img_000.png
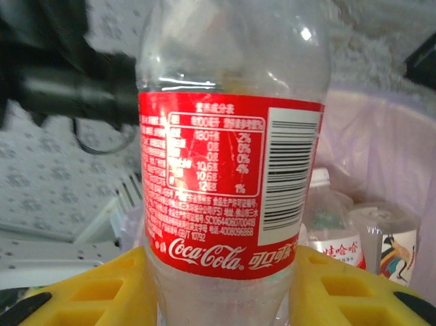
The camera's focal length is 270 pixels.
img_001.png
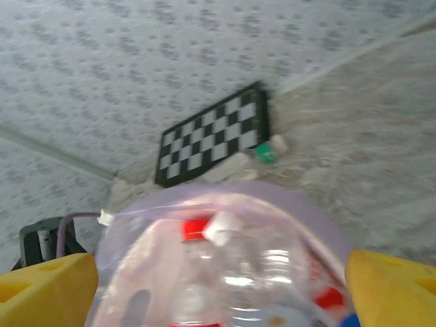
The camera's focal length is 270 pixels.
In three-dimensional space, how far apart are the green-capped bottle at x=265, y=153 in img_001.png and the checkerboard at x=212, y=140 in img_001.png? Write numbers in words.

One hundred seventy-nine millimetres.

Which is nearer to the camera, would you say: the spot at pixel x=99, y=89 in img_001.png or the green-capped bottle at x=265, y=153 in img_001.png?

The green-capped bottle at x=265, y=153 in img_001.png.

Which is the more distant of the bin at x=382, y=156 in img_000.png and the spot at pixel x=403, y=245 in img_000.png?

The spot at pixel x=403, y=245 in img_000.png.

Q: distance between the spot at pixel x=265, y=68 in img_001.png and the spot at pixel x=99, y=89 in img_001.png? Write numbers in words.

Four hundred twenty-four millimetres.

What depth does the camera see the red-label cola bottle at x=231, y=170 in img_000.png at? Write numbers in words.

Fifty-nine millimetres.

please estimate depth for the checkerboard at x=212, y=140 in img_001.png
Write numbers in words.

Six hundred sixty-seven millimetres.

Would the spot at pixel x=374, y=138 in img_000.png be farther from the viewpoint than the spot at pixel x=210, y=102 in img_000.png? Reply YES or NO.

YES.

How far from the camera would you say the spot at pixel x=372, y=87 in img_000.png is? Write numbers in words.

Five hundred two millimetres.

